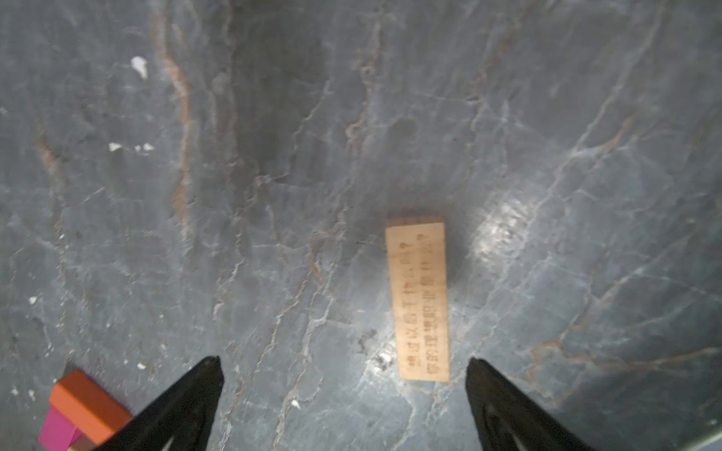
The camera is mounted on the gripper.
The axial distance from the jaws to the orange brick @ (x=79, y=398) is 6cm.
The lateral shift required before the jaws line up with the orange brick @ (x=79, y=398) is 22cm to the left.
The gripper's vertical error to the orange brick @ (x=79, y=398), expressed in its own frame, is 12cm down.
